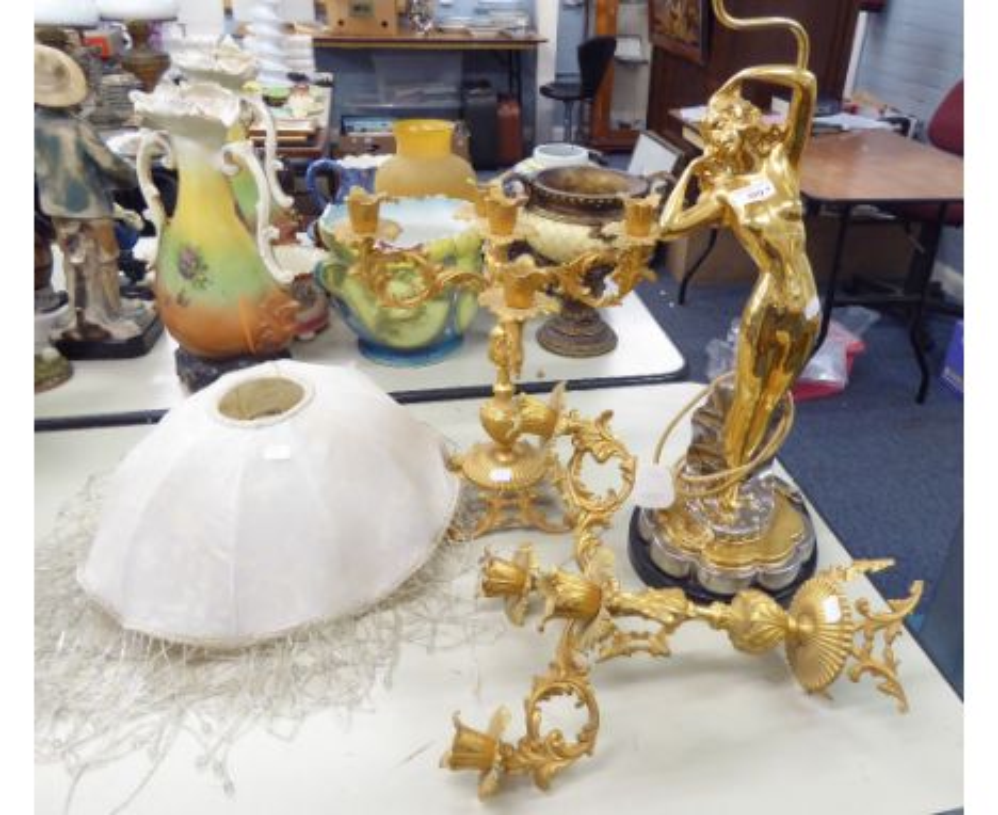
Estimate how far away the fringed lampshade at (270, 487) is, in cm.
78.3
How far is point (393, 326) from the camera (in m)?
1.242
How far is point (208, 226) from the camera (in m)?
1.074
